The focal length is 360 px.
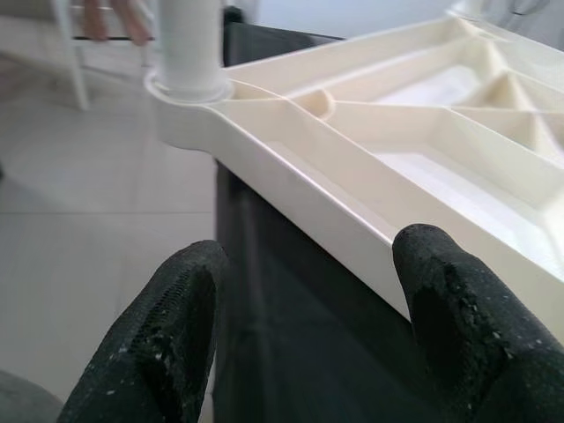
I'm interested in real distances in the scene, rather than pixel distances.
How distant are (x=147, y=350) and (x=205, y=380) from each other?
0.029 m

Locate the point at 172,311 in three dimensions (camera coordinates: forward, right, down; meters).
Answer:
(0.067, -0.020, 0.020)

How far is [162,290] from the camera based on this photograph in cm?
7.2

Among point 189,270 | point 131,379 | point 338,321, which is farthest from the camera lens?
point 338,321

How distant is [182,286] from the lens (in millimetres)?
74

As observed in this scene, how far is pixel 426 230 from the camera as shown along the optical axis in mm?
91

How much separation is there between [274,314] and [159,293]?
116mm

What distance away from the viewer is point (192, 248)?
9.3 centimetres

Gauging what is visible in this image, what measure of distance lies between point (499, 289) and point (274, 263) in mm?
139

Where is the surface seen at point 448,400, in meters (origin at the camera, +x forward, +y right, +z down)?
(0.065, 0.031, 0.036)

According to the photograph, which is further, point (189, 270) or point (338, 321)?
point (338, 321)

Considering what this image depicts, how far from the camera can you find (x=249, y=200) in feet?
0.714

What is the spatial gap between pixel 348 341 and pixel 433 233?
105 mm

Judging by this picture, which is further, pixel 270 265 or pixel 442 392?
pixel 270 265

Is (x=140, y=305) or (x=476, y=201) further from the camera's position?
(x=476, y=201)

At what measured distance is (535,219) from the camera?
22.7 cm

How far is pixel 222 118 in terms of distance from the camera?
0.679 ft

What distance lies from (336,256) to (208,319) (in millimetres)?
119

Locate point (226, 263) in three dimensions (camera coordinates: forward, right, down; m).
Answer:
(0.098, -0.015, 0.015)

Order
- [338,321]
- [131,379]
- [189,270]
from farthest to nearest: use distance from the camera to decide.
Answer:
[338,321] > [189,270] > [131,379]

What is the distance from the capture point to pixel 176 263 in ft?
0.268

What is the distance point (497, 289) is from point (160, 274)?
68 mm

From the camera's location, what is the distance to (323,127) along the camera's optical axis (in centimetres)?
21.4
